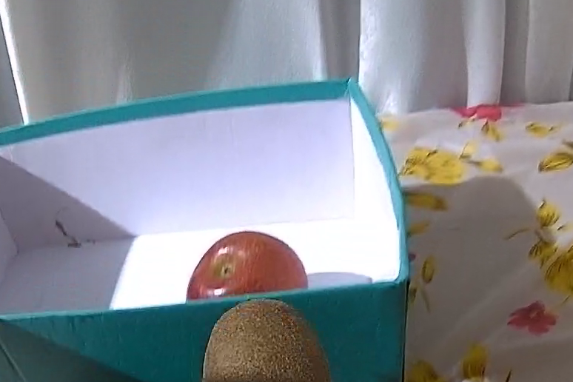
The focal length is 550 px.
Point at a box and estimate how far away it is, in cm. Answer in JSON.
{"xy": [38, 266], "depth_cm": 41.2}
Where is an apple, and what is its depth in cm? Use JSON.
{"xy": [240, 263], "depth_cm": 29.4}
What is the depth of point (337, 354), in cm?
20.1
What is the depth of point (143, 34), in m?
0.49
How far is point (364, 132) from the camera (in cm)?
30.6
